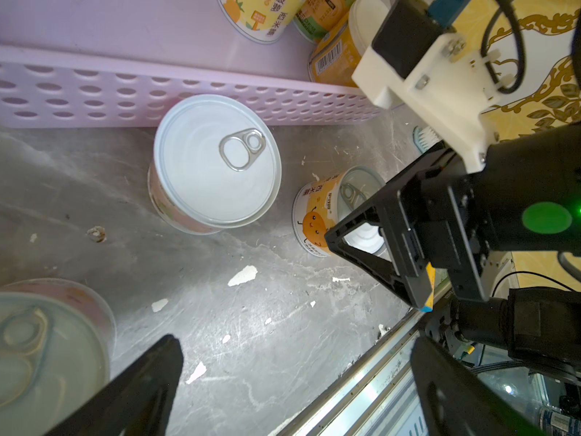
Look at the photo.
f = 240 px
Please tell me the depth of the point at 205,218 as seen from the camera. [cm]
Roughly 13.7 cm
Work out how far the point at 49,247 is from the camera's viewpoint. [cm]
Roughly 14.4 cm
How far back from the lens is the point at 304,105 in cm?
Roughly 19.0 cm
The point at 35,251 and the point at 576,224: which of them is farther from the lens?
The point at 35,251
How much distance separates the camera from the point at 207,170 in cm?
Roughly 14.0 cm
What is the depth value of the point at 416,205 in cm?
Roughly 12.6 cm
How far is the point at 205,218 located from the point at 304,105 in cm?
Roughly 11.5 cm
